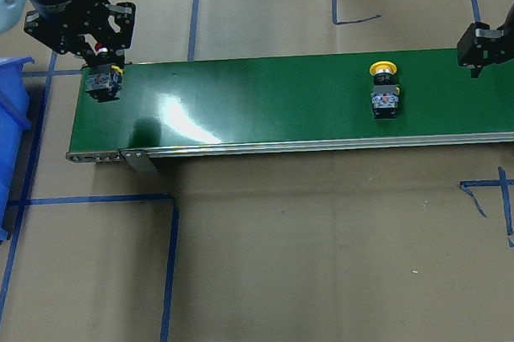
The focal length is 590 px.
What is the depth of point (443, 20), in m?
1.003
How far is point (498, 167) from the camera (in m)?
0.883
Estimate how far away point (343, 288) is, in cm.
82.4
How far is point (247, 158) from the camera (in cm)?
91.3
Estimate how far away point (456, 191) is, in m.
0.874
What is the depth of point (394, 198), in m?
0.871
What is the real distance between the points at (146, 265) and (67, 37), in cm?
32.7
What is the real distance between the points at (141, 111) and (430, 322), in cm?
51.7
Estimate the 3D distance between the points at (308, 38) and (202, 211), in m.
0.352
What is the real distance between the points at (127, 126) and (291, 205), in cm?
26.8
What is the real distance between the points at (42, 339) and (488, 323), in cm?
60.9
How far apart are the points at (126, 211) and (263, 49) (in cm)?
35.1
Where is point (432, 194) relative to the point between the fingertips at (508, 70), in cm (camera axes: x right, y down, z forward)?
-7.3, 15.6, 12.6
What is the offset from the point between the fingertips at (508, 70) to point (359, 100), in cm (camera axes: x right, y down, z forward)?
-18.2, 1.8, 12.4
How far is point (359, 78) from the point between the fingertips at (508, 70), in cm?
22.8
